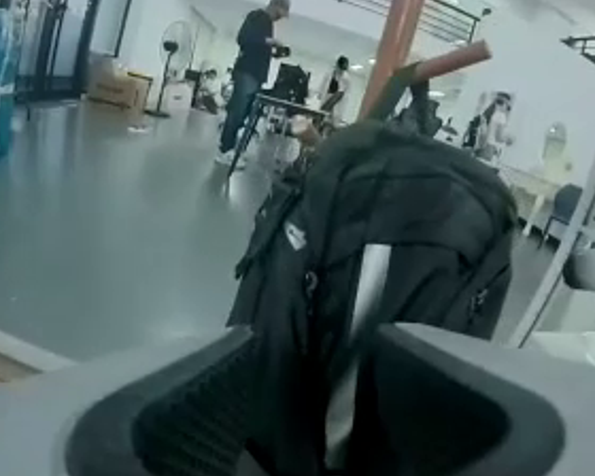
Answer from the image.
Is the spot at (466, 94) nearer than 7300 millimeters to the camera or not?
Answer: Yes.
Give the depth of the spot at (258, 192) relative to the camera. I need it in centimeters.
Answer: 260.3 centimeters.
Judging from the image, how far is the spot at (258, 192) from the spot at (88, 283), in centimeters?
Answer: 165.8 centimeters.
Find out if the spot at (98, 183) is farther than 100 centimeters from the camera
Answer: Yes.
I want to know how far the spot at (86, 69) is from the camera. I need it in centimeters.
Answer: 364.6 centimeters.
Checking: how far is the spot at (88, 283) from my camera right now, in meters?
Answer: 1.111 meters.
